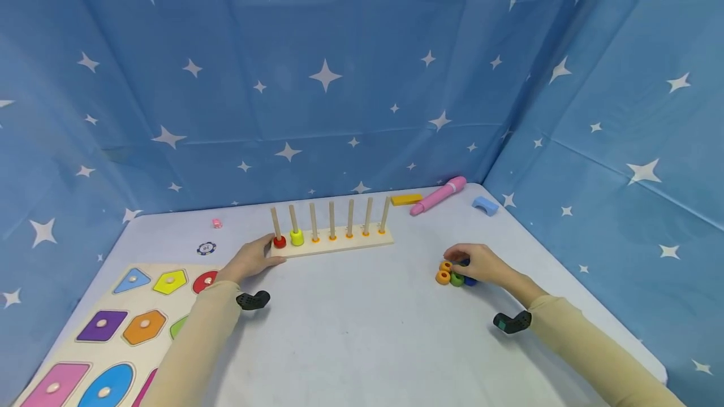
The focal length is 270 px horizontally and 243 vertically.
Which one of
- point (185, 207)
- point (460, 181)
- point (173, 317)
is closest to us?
point (173, 317)

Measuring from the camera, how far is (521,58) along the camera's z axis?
58.6 centimetres

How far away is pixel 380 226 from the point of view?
669mm

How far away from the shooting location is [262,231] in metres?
0.680

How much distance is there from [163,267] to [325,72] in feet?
1.821

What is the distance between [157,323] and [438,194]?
2.298ft

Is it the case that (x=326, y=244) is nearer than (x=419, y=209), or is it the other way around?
(x=326, y=244)

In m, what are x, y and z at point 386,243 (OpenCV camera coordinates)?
(0.070, 0.108, 0.647)

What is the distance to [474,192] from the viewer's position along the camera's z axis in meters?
0.822

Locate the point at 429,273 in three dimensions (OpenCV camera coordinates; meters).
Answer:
(0.157, 0.170, 0.583)

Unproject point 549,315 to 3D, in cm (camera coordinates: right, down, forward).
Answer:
(29.3, 18.9, 40.5)

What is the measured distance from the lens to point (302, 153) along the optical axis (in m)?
0.648

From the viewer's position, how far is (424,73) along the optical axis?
56.8 centimetres

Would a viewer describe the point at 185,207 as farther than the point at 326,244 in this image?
Yes

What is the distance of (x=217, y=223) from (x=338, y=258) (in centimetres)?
32.3

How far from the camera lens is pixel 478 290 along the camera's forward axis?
1.801 ft

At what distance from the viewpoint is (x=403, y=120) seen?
0.631 meters

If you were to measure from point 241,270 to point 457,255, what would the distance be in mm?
437

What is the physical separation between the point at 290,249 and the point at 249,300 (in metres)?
0.179

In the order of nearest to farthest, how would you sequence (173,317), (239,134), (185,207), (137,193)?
(173,317) → (239,134) → (137,193) → (185,207)

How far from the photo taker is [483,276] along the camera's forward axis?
496 millimetres

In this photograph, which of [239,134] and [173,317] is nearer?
[173,317]

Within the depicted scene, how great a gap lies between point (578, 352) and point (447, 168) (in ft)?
1.813
